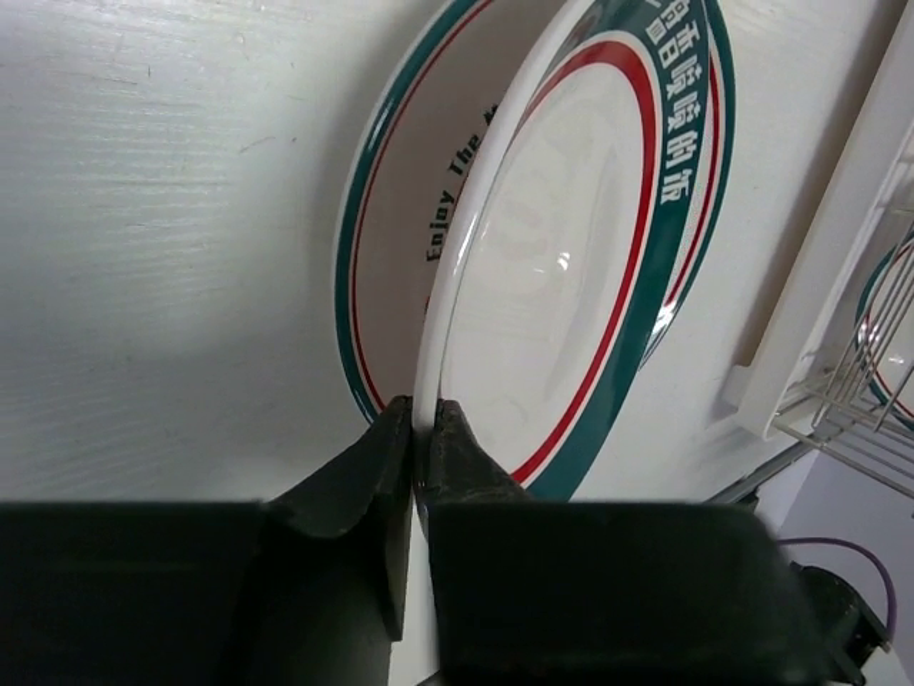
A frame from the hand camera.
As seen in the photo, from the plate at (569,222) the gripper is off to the left.
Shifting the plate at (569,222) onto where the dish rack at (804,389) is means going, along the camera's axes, 253 millimeters right, 82 millimeters down and 252 millimeters forward.
